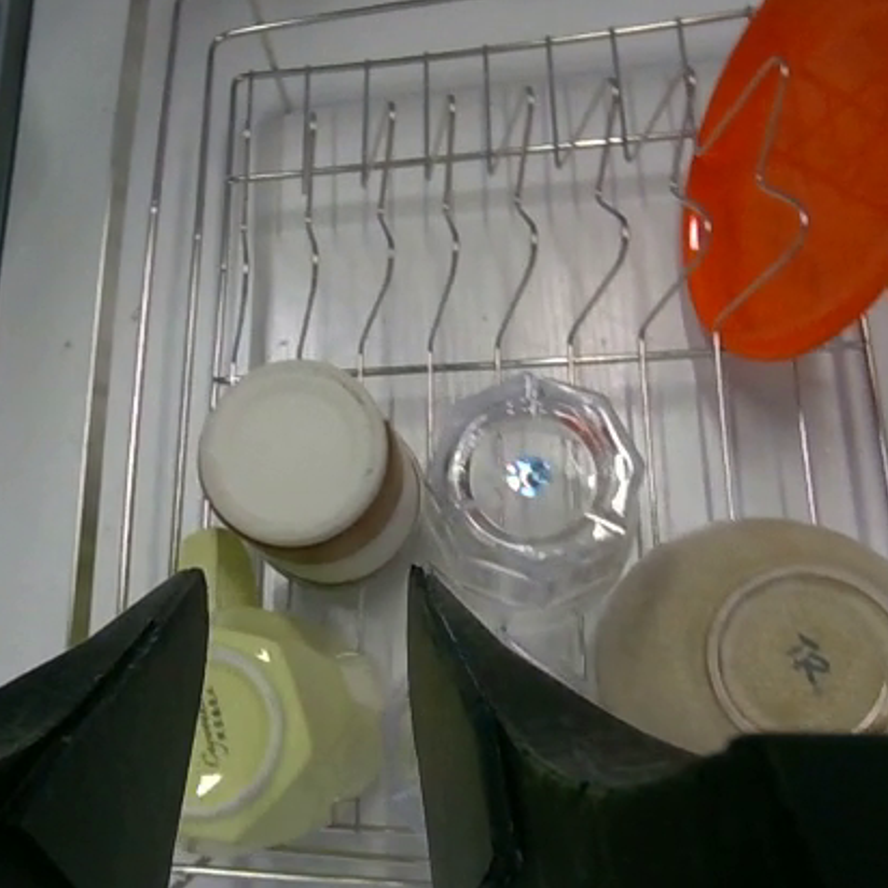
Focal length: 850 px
Which direction on screen, down or up, brings the beige bowl at pixel (751,626) to the orange plate at pixel (873,91)?
Answer: Up.
If we drive the gripper forward 0.02 m, do the fingertips go past the point where they'd be even with the beige bowl at pixel (751,626)? Return a boolean.
Answer: False
hey, quick one: which side does the orange plate at pixel (873,91) need to scoot toward to be centred horizontally in the picture?
Answer: Left.
Determine whether the beige bowl at pixel (751,626) lies to the left or right of the gripper fingers in image coordinates.
Answer: Right.
